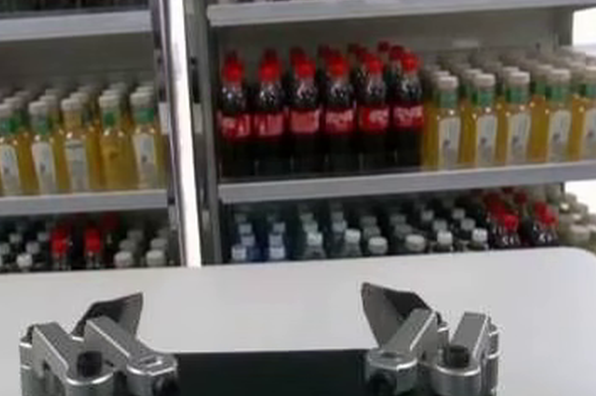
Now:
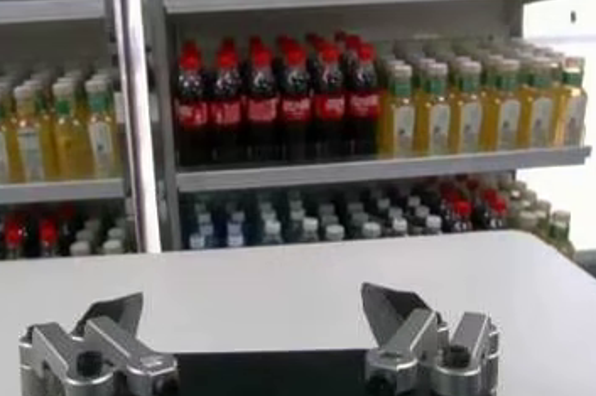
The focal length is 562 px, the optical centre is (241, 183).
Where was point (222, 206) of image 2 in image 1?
[263, 217]
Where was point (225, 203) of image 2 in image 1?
[266, 214]
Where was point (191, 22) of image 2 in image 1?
[234, 35]
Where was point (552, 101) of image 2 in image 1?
out of view
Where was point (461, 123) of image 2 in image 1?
[509, 135]
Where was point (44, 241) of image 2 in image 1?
[89, 251]
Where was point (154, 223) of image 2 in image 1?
[195, 234]
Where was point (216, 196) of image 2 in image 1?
[258, 207]
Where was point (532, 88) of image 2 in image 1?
[584, 98]
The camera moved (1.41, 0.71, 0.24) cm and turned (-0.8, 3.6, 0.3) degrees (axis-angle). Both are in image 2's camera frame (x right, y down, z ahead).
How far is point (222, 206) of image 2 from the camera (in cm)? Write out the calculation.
Same point in image 1: (263, 217)
Lens distortion: small
Corrected for the turn = (263, 217) rotated by (0.8, -3.6, -0.3) degrees = (228, 209)
Shift in x = 228 - 222 = 6 px, too small to triangulate
Depth by eye: about 139.8 cm
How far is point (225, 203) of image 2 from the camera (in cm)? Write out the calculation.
Same point in image 1: (266, 214)
Lens distortion: small
Corrected for the turn = (266, 214) rotated by (0.8, -3.6, -0.3) degrees = (231, 206)
Shift in x = 231 - 225 = 6 px, too small to triangulate
Depth by eye: about 140.3 cm
